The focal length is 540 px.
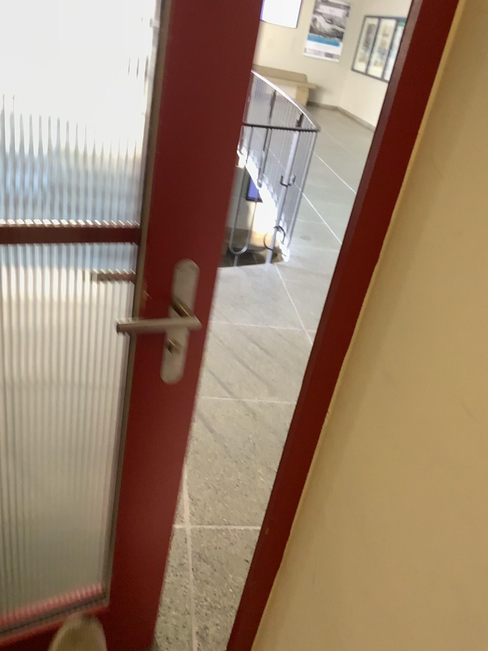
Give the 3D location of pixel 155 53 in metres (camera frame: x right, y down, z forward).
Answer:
(-0.12, -0.35, 0.69)

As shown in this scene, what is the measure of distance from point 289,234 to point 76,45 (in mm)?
3243

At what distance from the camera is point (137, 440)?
1.01 meters

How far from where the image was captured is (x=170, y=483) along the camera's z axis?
3.49 ft

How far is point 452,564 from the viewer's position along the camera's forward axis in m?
0.32

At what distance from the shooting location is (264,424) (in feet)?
7.37

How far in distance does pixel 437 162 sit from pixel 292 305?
9.48 feet

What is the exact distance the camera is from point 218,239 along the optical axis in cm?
83

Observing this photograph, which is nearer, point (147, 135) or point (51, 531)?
point (147, 135)

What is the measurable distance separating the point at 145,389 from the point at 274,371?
5.54ft

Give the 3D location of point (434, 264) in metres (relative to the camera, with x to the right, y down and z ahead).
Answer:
(0.13, -0.04, 0.37)

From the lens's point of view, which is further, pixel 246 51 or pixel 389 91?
pixel 246 51

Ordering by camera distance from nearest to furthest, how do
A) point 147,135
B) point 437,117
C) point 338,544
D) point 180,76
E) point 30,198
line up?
point 437,117
point 338,544
point 180,76
point 147,135
point 30,198

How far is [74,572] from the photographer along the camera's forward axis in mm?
1578

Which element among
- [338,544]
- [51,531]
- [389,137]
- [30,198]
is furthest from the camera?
[51,531]

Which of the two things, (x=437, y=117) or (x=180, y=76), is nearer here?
(x=437, y=117)

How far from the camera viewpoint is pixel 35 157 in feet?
2.38

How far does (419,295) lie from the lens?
382 mm

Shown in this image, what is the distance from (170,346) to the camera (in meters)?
0.89

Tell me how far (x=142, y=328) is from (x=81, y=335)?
620 millimetres

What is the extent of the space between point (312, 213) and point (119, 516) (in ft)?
13.5

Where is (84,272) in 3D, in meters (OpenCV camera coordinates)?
(-0.38, -0.12, 1.29)

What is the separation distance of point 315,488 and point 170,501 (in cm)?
62
